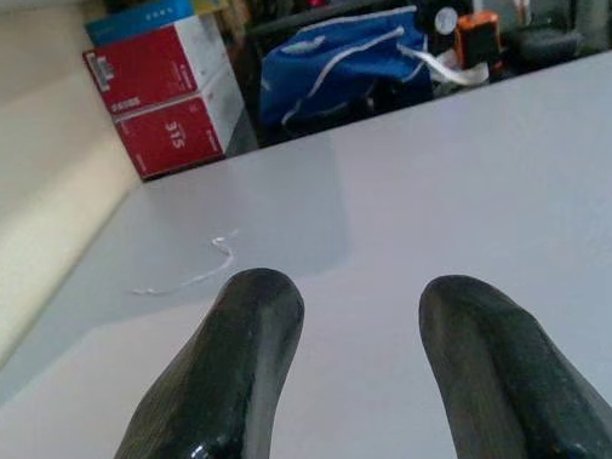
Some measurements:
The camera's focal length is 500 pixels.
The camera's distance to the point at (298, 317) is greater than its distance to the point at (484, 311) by two centimetres.
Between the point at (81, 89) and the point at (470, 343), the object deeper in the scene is the point at (81, 89).
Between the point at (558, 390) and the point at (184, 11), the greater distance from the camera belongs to the point at (184, 11).
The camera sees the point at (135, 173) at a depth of eighty-two centimetres.
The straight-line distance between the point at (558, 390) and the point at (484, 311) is two centimetres.
